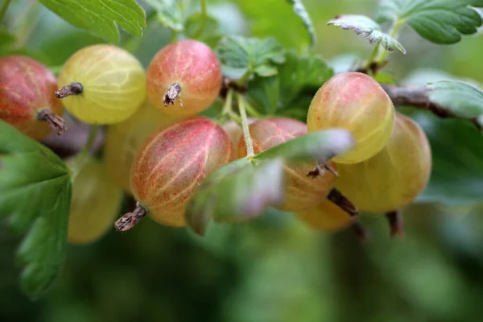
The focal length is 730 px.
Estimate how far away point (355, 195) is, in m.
0.146
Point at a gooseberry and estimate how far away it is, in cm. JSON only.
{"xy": [175, 169], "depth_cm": 13.1}
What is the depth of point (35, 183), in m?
0.131
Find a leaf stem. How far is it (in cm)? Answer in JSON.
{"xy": [245, 127], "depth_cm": 13.3}
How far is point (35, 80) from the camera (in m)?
0.140
